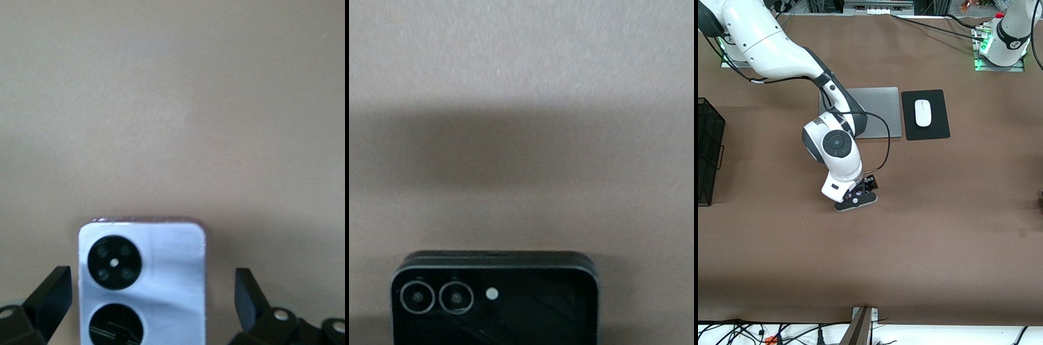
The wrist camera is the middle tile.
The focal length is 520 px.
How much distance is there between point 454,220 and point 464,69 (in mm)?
53

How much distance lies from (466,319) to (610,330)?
0.182 ft

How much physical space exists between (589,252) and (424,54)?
89 millimetres

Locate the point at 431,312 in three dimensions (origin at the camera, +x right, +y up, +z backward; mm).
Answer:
(-30, -46, -169)

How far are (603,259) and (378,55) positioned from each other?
0.346 ft

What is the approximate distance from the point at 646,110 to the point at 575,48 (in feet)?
0.104

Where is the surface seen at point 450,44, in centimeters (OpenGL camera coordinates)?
(-2.4, 4.2, -17.4)

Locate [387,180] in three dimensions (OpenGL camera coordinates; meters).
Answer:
(-0.047, -0.003, -0.181)

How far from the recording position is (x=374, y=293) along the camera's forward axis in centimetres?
18.8

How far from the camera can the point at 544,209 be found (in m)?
0.183

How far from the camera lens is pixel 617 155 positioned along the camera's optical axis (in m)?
0.180

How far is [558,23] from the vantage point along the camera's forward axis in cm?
17.3

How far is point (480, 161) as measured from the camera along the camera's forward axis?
7.11 inches

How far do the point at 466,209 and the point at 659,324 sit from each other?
82 millimetres

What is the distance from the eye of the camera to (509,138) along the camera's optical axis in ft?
0.588

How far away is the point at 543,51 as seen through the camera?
17.4 centimetres

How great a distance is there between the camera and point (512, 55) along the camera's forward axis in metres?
0.174

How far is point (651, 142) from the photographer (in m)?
0.179
